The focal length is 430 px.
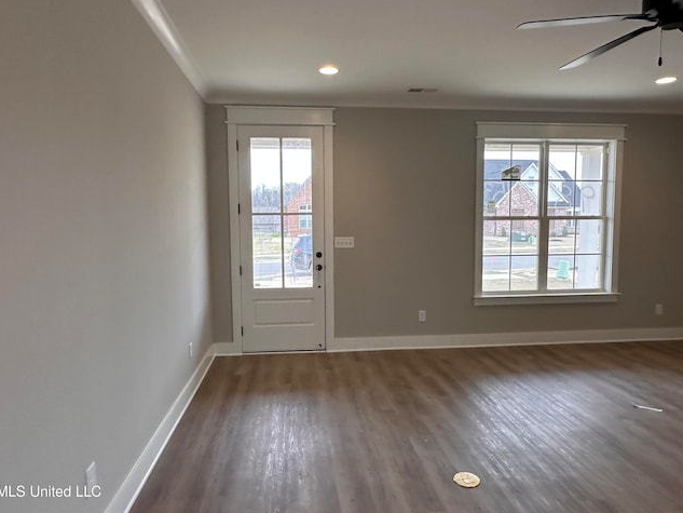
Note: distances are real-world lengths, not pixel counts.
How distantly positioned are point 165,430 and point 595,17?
10.7 feet

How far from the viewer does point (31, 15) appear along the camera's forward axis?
1.31 meters

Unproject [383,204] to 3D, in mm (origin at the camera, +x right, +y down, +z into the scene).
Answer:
(444, -548, 4501)

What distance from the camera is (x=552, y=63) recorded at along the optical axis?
3317 mm

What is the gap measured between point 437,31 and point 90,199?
225cm

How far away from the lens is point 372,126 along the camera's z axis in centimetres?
442

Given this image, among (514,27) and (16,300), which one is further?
(514,27)

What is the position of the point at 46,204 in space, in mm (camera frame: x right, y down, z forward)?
(-964, -170, 1390)

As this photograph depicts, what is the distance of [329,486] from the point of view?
2.23 metres

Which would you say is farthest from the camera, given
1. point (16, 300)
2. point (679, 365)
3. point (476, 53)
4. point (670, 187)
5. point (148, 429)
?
point (670, 187)

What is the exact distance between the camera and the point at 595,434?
9.09 ft

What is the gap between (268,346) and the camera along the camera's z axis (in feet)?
14.7

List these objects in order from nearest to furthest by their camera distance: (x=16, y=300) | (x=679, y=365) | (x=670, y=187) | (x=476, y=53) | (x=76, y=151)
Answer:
1. (x=16, y=300)
2. (x=76, y=151)
3. (x=476, y=53)
4. (x=679, y=365)
5. (x=670, y=187)

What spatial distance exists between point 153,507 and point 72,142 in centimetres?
172

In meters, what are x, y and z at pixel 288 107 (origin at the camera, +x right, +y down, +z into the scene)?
(-0.53, -1.50, 4.28)

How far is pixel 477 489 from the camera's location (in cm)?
220

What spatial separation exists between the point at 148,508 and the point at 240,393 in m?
1.39

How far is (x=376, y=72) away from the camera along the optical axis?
11.5 feet

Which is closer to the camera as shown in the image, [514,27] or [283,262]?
[514,27]

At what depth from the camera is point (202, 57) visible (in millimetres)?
3144

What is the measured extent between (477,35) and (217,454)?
3084 mm

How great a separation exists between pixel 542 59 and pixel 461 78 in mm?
665

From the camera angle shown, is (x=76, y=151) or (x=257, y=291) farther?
(x=257, y=291)
